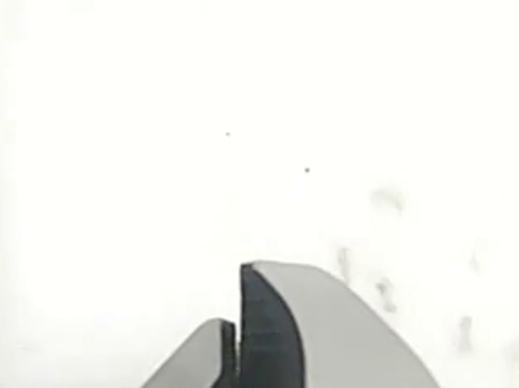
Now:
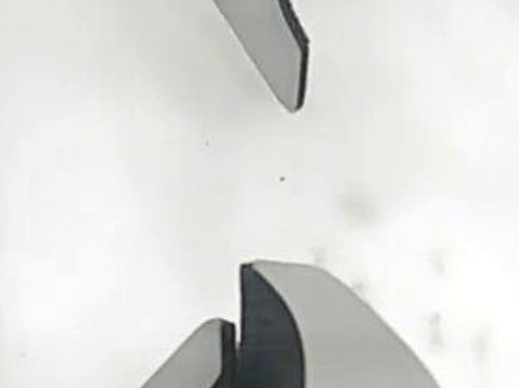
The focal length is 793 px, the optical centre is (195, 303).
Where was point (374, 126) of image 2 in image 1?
[386, 96]
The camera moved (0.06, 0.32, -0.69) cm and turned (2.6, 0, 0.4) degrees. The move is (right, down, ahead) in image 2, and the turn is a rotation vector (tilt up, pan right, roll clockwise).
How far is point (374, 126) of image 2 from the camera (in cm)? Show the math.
In image 1: (386, 96)
Lens distortion: small
With the camera's turn undone = (386, 96) rotated by (-2.6, 0, -0.4) degrees = (383, 133)
Disparity in x = 383 - 374 = 9 px, too small to triangulate
Depth ≈ 19.6 cm
